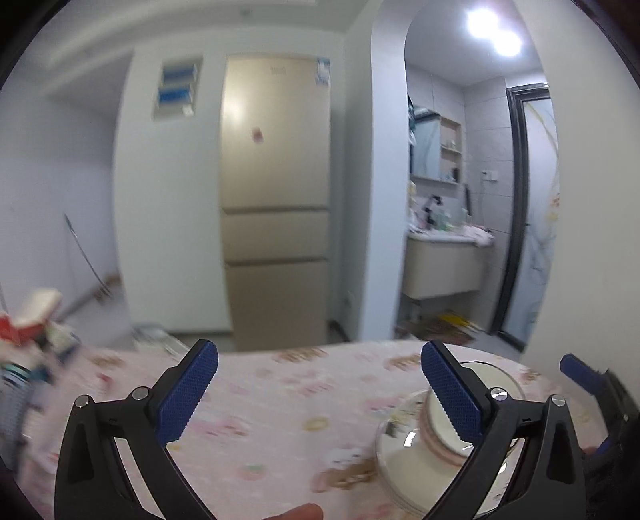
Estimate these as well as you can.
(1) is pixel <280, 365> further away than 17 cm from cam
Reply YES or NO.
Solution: YES
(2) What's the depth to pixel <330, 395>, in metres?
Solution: Roughly 0.345 m.
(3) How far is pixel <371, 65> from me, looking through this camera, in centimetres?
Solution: Approximately 104.2 cm.
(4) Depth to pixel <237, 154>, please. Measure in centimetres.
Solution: Pixel <237, 154> sits about 97.8 cm away.
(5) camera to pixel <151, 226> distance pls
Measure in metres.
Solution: Close to 1.396 m.
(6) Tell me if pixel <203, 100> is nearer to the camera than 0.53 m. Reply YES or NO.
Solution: NO
